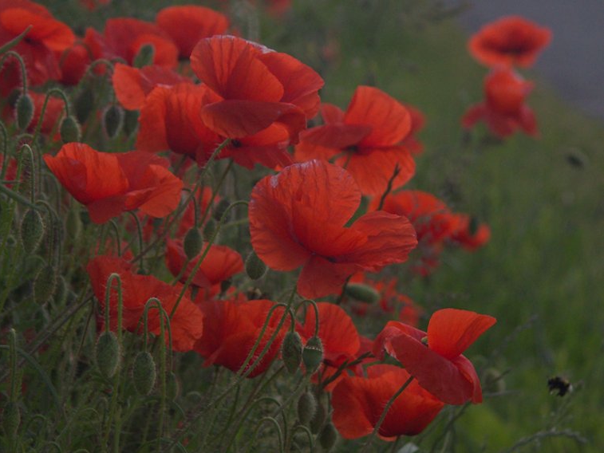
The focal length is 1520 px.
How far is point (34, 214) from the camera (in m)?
0.654
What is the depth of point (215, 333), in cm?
70.3
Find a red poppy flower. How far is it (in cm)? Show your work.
Location: (321, 229)
Edge pixels: (250, 202), (405, 258)
Size in the image = √((405 − 250)² + (258 − 202)²) = 165 px
True size ≈ 7.1 cm
Depth = focal length × true size ÷ size in the image = 1520 × 7.1 ÷ 165 = 65.4 cm
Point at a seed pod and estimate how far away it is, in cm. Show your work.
Location: (108, 354)
Edge pixels: (107, 331), (108, 379)
Size in the image = √((108 − 107)² + (379 − 331)²) = 48 px
True size ≈ 2.0 cm
Depth = focal length × true size ÷ size in the image = 1520 × 2.0 ÷ 48 = 63.3 cm
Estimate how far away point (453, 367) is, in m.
0.646
